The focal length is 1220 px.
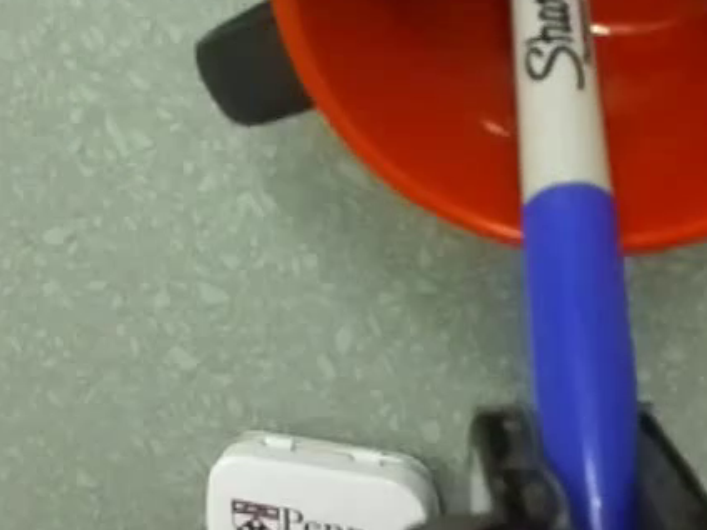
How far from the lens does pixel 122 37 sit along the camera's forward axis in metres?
0.281

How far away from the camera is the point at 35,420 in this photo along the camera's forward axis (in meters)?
0.340

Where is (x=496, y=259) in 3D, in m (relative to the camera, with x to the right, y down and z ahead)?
(0.032, -0.001, 0.280)

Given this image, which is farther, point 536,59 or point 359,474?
point 359,474

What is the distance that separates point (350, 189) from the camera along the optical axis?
28.2 cm

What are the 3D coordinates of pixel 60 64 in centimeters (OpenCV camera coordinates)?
(-6.8, -4.7, 28.8)

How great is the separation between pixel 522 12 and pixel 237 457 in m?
0.157

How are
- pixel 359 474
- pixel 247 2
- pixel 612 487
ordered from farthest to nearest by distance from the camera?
pixel 359 474 > pixel 247 2 > pixel 612 487

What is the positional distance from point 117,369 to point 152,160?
6.3 centimetres

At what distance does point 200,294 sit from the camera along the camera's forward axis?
30.6 cm

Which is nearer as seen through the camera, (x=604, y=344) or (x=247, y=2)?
(x=604, y=344)

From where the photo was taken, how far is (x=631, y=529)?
0.146 meters

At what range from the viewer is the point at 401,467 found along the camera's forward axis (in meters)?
0.303

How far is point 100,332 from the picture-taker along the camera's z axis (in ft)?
1.048

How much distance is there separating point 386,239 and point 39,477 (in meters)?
0.135

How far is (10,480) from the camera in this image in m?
0.352

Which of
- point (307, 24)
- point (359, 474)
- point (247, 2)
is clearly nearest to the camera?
point (307, 24)

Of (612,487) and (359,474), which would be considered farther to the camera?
(359,474)

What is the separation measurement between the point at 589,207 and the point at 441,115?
35 millimetres

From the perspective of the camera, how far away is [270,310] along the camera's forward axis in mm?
302

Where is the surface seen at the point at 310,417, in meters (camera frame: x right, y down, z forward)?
(-0.011, 0.039, 0.313)

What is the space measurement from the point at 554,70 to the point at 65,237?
0.165m
